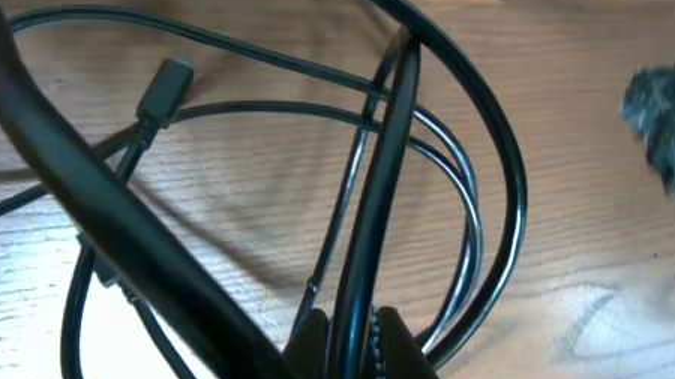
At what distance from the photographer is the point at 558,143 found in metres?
0.273

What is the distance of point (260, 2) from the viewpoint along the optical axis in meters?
0.191

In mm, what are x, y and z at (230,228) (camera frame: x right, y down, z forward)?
(-45, 16, 208)

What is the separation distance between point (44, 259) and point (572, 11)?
27.6 centimetres

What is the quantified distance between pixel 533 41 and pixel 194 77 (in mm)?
174

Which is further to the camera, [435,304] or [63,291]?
[435,304]

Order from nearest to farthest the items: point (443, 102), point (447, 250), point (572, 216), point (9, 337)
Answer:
point (9, 337)
point (443, 102)
point (447, 250)
point (572, 216)

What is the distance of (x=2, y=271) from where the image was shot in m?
0.178

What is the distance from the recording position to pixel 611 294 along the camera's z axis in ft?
1.060

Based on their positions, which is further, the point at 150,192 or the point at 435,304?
the point at 435,304

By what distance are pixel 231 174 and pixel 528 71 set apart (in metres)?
0.164

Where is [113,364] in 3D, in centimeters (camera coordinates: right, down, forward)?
(-9.0, 7.0, 20.1)

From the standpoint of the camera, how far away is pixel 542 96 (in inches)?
10.25

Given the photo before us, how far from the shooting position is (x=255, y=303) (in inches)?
8.68

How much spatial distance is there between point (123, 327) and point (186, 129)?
0.083 metres

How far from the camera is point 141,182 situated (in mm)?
189

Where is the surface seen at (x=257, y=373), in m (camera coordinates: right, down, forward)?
(-0.009, 0.021, 0.056)

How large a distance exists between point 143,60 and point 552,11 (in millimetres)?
205

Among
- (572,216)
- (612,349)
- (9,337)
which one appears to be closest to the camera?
(9,337)

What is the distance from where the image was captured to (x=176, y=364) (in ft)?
0.664

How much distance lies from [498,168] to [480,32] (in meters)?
0.072

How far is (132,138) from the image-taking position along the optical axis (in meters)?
0.181

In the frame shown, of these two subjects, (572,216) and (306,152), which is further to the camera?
(572,216)
